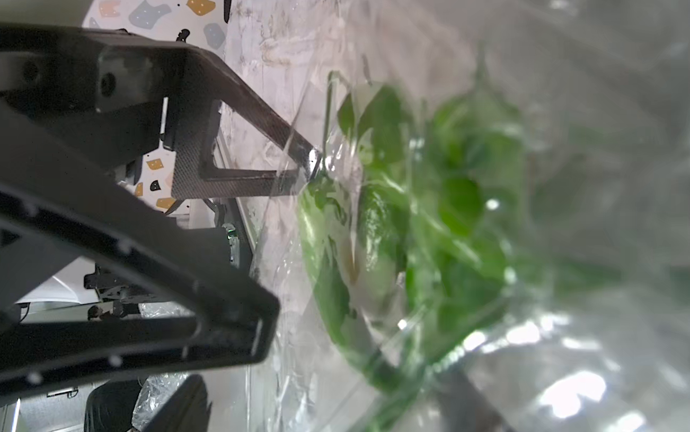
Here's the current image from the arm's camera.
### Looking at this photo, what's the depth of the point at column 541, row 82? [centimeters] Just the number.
12.6

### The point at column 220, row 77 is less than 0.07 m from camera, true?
no

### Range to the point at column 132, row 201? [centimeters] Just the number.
6.0

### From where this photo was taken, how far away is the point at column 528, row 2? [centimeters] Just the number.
12.8

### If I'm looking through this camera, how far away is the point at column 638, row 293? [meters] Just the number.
0.109

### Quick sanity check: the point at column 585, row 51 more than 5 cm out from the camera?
yes

